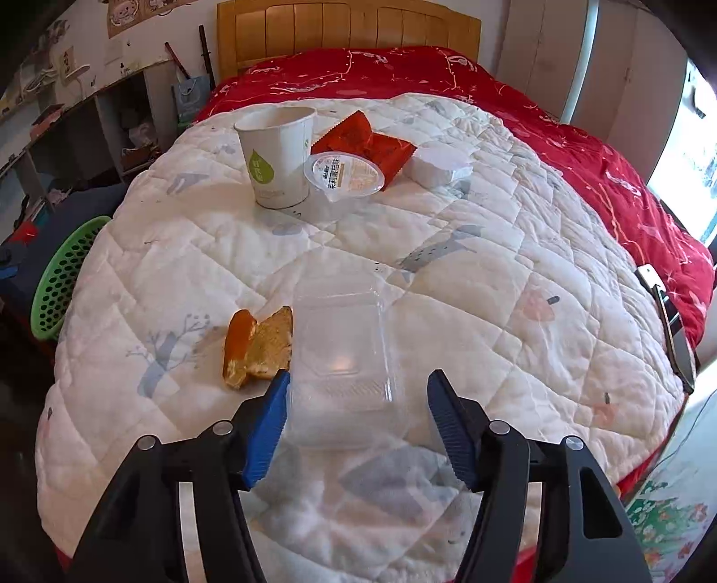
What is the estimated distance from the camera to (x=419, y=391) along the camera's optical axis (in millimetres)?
130

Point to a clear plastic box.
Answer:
(343, 354)

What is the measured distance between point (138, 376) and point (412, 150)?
0.983 feet

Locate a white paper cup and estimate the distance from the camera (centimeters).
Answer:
[276,157], 18.7 centimeters

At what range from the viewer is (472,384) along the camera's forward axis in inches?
5.07

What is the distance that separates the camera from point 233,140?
32.3cm

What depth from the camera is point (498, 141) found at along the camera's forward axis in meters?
0.456

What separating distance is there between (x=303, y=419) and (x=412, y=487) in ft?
0.197

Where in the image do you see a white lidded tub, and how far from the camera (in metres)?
(442, 166), 0.243 metres

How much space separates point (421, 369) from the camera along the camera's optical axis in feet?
0.444

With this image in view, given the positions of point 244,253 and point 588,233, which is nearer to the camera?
point 244,253

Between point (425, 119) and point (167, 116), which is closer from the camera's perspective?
point (425, 119)

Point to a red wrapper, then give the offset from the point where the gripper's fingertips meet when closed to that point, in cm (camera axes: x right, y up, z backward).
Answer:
(372,144), offset (1.4, 20.0, -11.8)

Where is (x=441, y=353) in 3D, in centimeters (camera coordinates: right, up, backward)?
(4.4, -2.5, -14.0)

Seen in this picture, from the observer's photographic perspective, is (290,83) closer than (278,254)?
No

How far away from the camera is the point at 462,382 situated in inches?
5.11

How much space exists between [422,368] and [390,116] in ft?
1.570

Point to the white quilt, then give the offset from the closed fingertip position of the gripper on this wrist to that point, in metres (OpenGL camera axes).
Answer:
(516, 278), offset (0.107, 0.055, -0.037)

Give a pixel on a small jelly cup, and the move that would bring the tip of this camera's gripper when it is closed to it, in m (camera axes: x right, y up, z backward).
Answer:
(344, 175), offset (-0.012, 0.148, -0.090)

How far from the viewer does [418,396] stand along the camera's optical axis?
12.9 centimetres

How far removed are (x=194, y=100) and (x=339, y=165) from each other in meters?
1.735

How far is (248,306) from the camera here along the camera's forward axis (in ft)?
0.531

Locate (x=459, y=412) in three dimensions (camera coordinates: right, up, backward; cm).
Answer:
(3.3, -3.5, -8.1)
